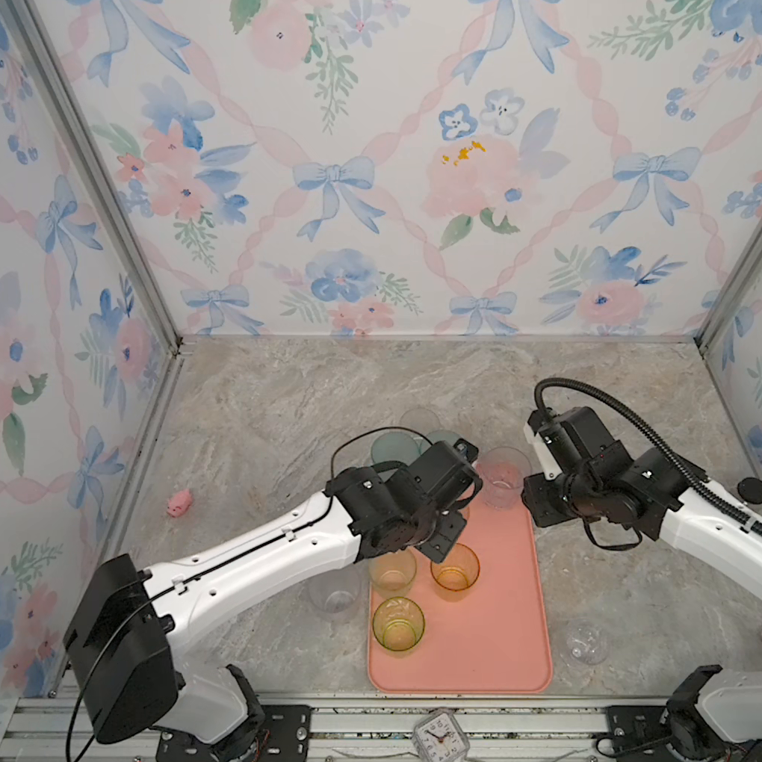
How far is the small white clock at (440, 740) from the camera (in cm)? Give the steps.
True span ≈ 7.2 cm
Opposite edges: (415, 752), (465, 728)
Span in the image = √((465 − 415)² + (752 − 728)²) = 55 px
Focal length ≈ 560 px
Distance = focal length × true span ÷ span in the image = 560 × 7.2 ÷ 55 = 73.3 cm
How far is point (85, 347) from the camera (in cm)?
96.3
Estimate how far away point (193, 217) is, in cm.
106.0
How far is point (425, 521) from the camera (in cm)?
62.9
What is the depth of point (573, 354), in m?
1.225
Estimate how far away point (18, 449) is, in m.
0.773
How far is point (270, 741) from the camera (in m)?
0.746
